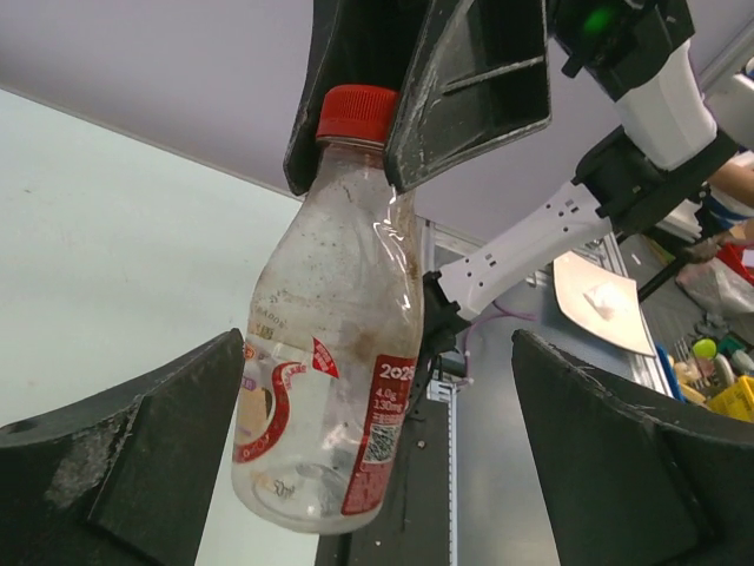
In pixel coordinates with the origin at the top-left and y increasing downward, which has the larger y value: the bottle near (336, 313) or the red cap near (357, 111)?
The bottle
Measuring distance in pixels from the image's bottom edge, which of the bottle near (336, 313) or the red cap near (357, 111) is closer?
The bottle
